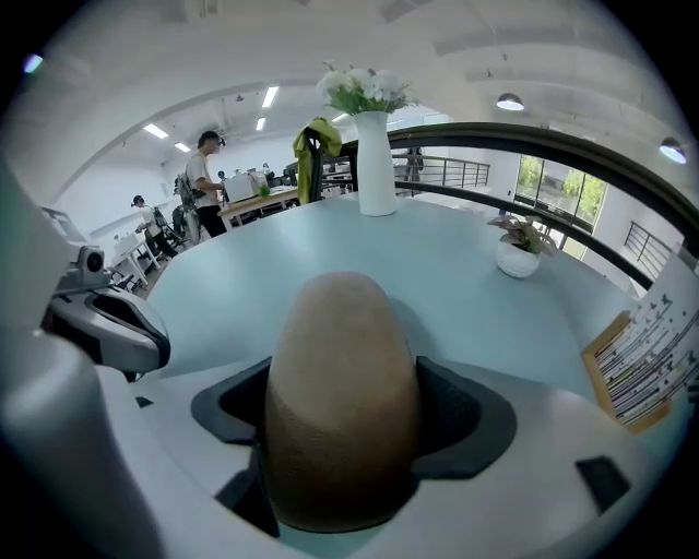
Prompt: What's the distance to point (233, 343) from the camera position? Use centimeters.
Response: about 14 centimeters

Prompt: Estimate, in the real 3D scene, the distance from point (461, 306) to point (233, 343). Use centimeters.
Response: about 23 centimeters

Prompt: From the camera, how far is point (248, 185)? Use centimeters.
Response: about 133 centimeters

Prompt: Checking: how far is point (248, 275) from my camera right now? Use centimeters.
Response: about 24 centimeters

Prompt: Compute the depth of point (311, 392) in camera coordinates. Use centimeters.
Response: about 5 centimeters

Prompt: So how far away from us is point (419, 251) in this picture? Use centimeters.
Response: about 23 centimeters

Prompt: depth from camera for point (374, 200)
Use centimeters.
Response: about 36 centimeters

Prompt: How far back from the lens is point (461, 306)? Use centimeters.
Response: about 14 centimeters

